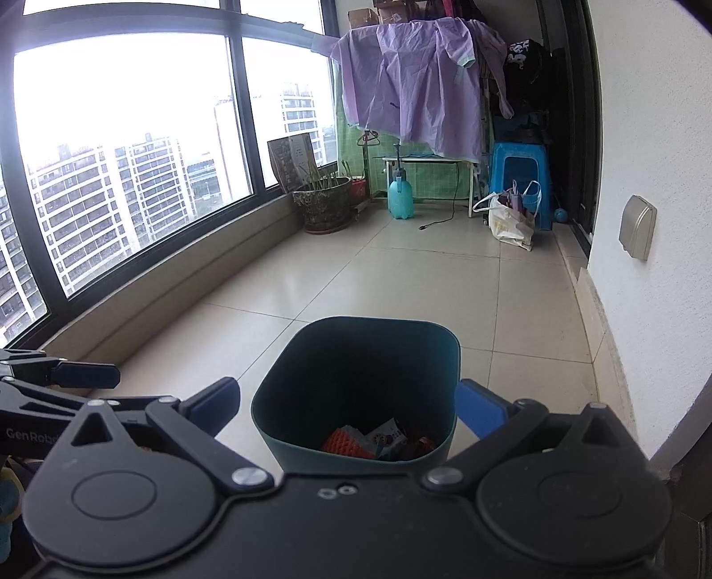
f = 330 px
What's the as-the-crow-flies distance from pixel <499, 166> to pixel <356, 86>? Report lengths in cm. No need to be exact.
around 88 centimeters
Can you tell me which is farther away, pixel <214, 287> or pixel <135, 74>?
pixel <214, 287>
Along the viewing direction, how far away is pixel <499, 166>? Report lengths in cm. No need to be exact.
around 145 centimeters
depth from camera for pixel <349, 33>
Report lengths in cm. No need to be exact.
around 136 centimeters
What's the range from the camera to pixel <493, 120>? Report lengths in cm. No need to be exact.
around 149 centimeters
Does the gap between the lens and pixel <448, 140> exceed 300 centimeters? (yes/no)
no
